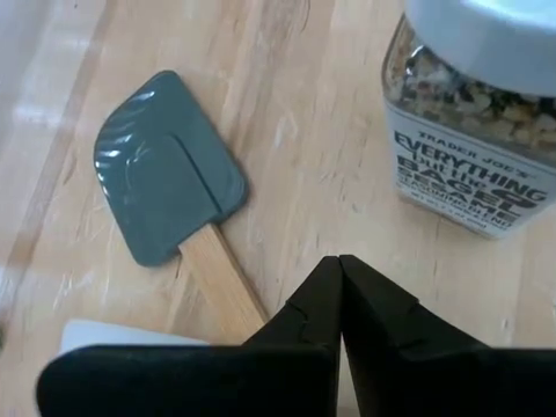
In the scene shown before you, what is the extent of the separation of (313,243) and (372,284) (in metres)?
0.072

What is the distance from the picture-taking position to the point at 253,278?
0.160 metres

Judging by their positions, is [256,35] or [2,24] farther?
[2,24]

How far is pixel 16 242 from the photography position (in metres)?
0.211

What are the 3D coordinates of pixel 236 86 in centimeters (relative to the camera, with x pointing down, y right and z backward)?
(-6.0, -2.0, -18.7)

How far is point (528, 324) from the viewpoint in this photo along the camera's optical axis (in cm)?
12.3

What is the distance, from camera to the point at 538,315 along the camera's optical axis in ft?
0.403

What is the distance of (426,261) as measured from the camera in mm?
139

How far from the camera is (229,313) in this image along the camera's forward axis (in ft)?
0.506

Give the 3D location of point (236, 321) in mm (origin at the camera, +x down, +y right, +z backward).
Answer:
(46, -17, -152)

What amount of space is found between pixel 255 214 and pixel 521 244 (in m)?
0.105

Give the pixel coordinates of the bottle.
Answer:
(519, 116)

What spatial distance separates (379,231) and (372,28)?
3.71 inches

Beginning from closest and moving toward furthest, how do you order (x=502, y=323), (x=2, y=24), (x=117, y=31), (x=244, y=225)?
(x=502, y=323)
(x=244, y=225)
(x=117, y=31)
(x=2, y=24)

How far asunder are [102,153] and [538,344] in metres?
0.207

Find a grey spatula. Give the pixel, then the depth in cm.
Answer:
[169,174], 17.8 cm

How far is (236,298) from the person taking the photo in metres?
0.155

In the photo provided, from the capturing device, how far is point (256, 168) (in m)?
0.172

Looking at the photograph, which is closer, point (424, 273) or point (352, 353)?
point (352, 353)
